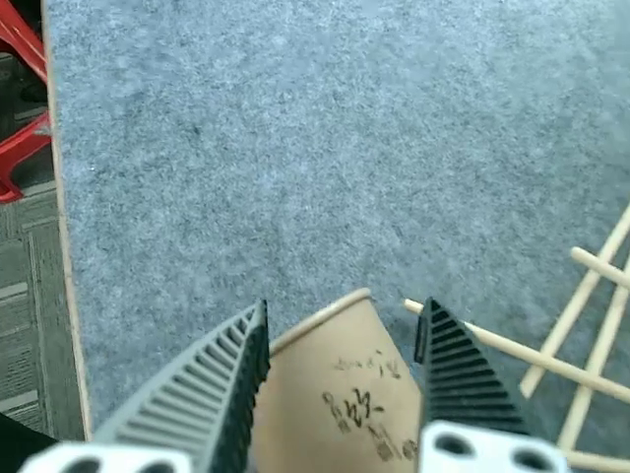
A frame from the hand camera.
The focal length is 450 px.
The spot at pixel (24, 189) — depth?
About 112.6 centimeters from the camera.
Which is nearer in depth, the spot at pixel (478, 448) or the spot at pixel (63, 88)?
The spot at pixel (478, 448), it seems.
depth from camera for the spot at pixel (317, 26)
The spot at pixel (317, 26) sits about 20.7 centimeters away.
Depth of the spot at pixel (61, 157) from the viewer?
It's about 19.0 centimeters away.
Camera distance of the spot at pixel (490, 130)?
That's 19.8 centimeters.
From this vantage point, how far off is the spot at pixel (102, 254)?
Maybe 18.2 centimeters.
